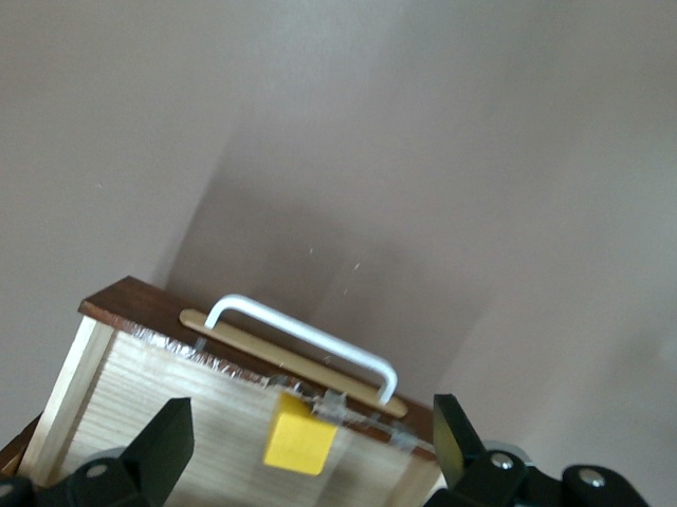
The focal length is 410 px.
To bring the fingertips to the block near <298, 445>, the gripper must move 0.8 inches to the left, 4.2 inches down and 5.6 inches forward.
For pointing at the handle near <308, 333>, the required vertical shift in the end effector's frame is down.
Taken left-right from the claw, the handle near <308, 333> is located 0.5 inches to the left.
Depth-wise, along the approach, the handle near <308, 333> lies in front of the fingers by 6.4 inches.
